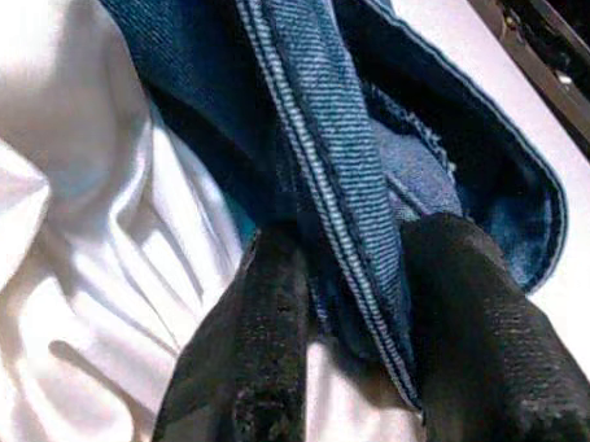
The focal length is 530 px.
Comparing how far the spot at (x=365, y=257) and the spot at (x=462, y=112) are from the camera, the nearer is the spot at (x=365, y=257).
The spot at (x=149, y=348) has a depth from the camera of 9.0 centimetres.
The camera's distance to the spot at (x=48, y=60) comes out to 7.4 centimetres.
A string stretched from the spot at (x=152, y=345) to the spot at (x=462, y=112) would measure 7.8 centimetres.
